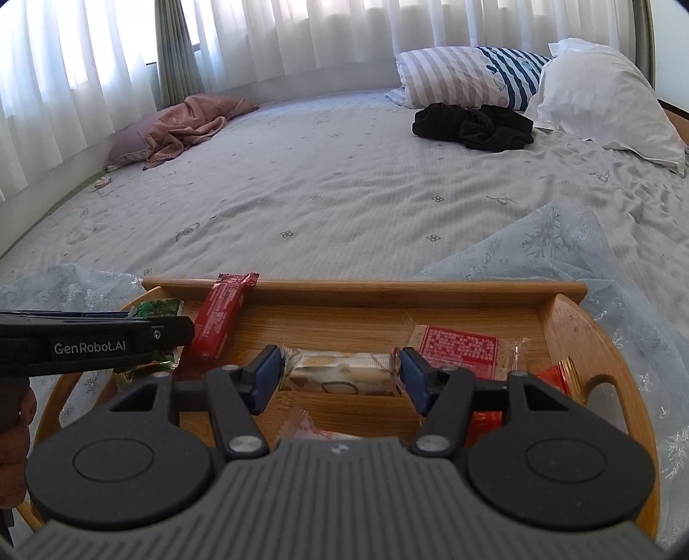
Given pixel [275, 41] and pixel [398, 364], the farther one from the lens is pixel [275, 41].
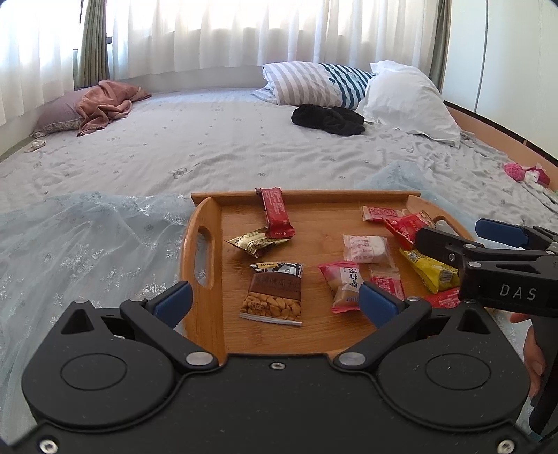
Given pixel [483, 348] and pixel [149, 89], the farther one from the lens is pixel [149, 89].
